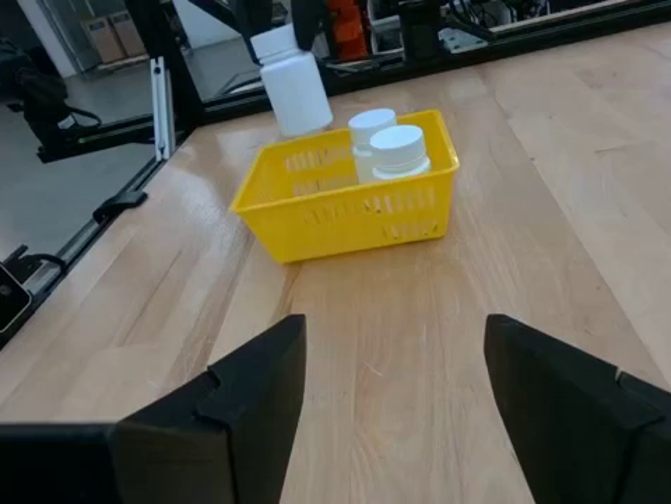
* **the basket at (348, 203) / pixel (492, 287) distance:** 105 mm
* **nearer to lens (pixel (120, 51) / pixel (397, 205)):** pixel (397, 205)
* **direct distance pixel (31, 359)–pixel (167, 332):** 108 mm
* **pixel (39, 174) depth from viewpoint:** 3437 mm
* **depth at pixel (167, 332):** 316 mm
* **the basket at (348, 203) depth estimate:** 299 mm
